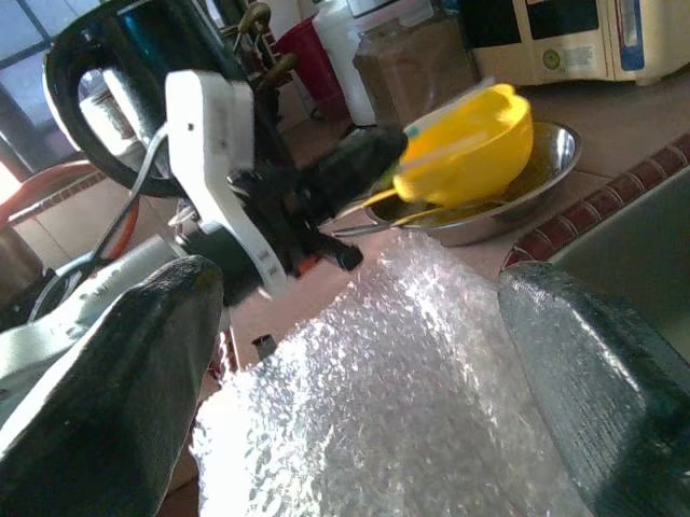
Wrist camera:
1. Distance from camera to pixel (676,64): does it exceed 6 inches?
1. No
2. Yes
2. Yes
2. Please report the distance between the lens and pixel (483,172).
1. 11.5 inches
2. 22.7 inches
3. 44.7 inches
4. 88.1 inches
1. 11.5 inches
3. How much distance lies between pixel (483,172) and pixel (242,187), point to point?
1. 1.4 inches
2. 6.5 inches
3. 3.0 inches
2. 6.5 inches
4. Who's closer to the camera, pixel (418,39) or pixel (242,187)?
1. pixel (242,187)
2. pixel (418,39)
1. pixel (242,187)
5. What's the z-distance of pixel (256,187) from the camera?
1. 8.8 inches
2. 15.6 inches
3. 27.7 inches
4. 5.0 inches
1. 8.8 inches
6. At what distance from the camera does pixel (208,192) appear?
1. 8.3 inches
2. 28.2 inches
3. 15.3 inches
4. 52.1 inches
1. 8.3 inches
